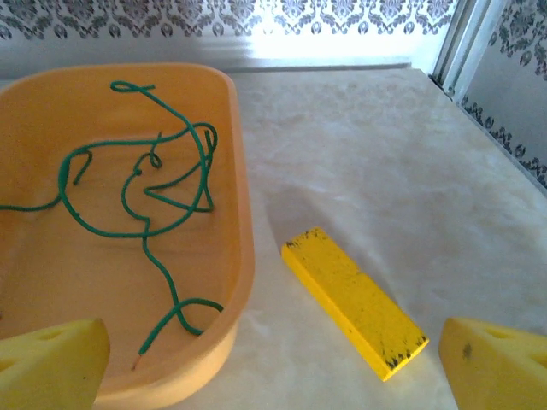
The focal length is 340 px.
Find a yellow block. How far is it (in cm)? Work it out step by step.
Location: (353, 301)
Edges: (300, 234), (408, 362)
Size in the image = sqrt((408 - 300)^2 + (362 - 234)^2) = 167 px
True size: about 9.0 cm
Distance from the camera = focal length * true size / size in the image = 340 * 9.0 / 167 = 18.3 cm
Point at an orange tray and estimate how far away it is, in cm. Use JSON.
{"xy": [244, 222], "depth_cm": 14.8}
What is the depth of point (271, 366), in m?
0.17
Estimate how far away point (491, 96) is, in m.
0.40
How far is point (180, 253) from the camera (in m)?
0.21
